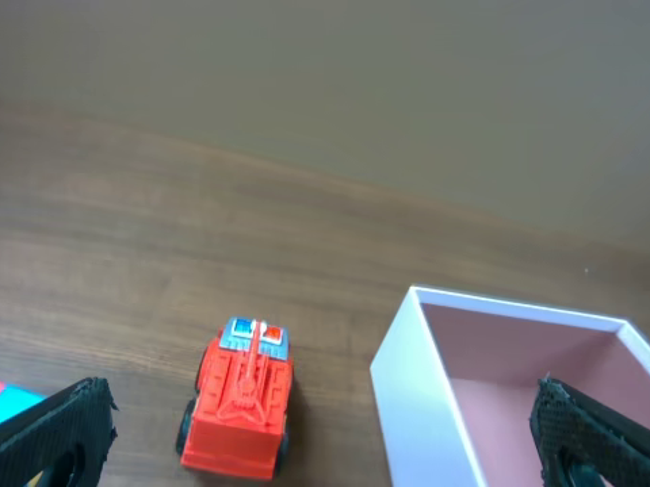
**Question:** For the red toy truck to end up at the small colour cube at (x=15, y=399), does it shift right or left?
**Answer:** left

**Question:** What's the vertical direction in the image for the gripper to retreat from the red toy truck?
**Answer:** up

**Question:** Does a forward move of 40 millimeters take the gripper's fingertips past the red toy truck?
**Answer:** no

